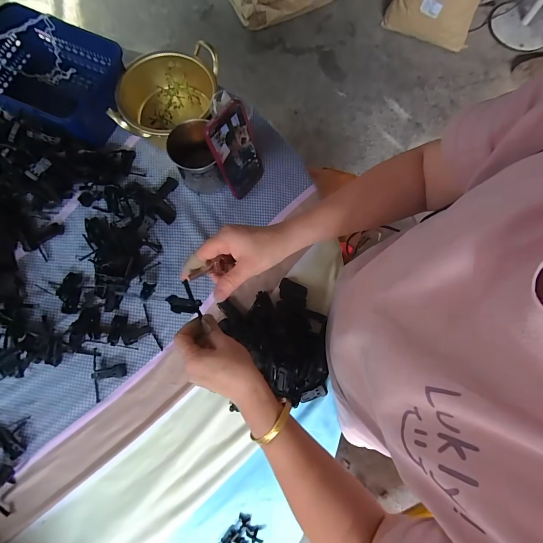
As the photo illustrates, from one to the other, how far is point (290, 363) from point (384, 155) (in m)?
1.440

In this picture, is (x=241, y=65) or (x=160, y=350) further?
(x=241, y=65)

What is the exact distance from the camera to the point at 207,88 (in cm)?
62.4

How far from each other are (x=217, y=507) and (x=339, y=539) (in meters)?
0.255

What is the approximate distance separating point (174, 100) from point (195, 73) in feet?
0.222

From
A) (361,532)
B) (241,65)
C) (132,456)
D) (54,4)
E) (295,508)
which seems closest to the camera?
(361,532)

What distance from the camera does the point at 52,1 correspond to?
1.852m

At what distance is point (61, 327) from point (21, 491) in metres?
0.244

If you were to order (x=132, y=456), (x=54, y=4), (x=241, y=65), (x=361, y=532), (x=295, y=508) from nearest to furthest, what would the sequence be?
1. (x=361, y=532)
2. (x=295, y=508)
3. (x=132, y=456)
4. (x=241, y=65)
5. (x=54, y=4)

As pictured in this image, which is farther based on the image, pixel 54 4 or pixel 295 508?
pixel 54 4

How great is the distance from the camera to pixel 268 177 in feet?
1.891

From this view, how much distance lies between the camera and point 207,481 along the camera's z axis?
1.522 feet

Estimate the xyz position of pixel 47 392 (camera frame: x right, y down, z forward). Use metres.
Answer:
(-0.359, 0.194, 0.491)

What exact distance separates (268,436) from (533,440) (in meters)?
0.233

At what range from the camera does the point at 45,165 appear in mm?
488

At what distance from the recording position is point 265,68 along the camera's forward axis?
5.163ft

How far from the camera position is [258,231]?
1.123 ft

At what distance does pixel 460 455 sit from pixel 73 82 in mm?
855

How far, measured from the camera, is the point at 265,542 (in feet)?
1.466

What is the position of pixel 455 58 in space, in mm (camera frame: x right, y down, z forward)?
(1041, -1205, 1734)

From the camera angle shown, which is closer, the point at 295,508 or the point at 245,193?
the point at 295,508

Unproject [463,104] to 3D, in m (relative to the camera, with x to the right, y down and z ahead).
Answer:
(1.020, -0.890, 1.629)

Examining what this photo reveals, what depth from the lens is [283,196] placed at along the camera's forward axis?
582 mm
